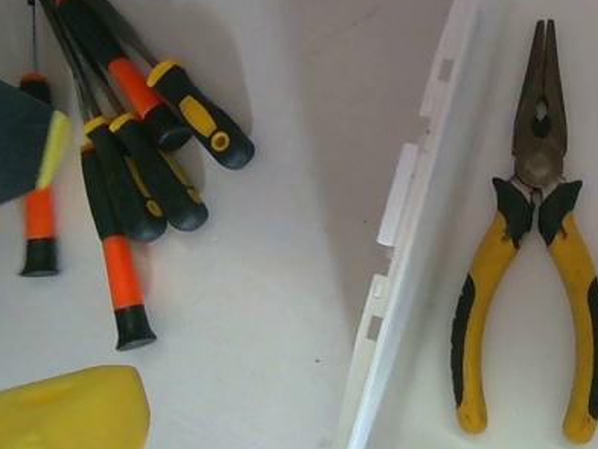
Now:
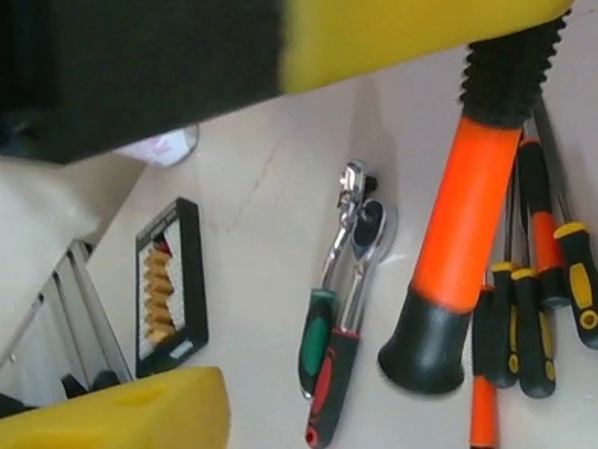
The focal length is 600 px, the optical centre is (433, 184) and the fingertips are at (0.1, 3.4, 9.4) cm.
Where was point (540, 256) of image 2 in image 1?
[136, 101]
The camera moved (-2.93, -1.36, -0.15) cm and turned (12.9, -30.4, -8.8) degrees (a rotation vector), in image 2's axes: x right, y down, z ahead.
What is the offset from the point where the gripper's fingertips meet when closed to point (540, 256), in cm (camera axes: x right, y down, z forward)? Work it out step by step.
Same point in image 1: (136, 101)
Lens distortion: small
Corrected for the turn = (136, 101) rotated by (-12.9, 30.4, 8.8) degrees = (481, 224)
Parallax in x = 481 − 540 = -59 px
Pixels from centre = 481 − 433 = 48 px
Depth = (focal length × move right − pixels from centre × move ahead) ÷ parallax = (600 × (-2.93) − 48 × (-0.15)) ÷ (-59) = (-1758 − (-7.2)) ÷ (-59) = -1750.8 ÷ (-59) = 29.7 cm
Right of the camera = (x − centre x) × depth ÷ focal length = (540 − 433) × 29.7 ÷ 600 = 5.3 cm
Down from the camera = (y − centre y) × depth ÷ focal length = (256 − 184) × 29.7 ÷ 600 = 3.6 cm
Offset = (right, down, depth) − fingertips = (5.3, 3.6, 29.7) − (0.1, 3.4, 9.4) = (5.2, 0.2, 20.3) cm
If I closed now, would that point be between the fingertips? no
